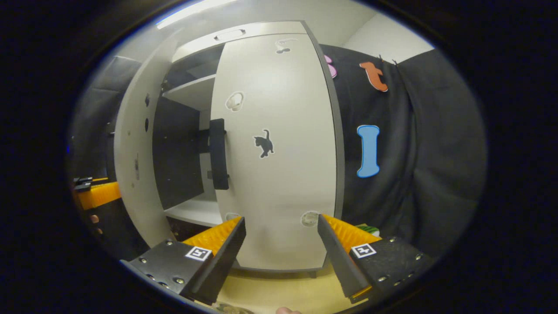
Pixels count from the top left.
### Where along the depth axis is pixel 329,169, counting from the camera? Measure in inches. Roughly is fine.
10

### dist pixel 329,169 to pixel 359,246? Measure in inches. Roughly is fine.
7

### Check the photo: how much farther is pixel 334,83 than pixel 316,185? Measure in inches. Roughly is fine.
13

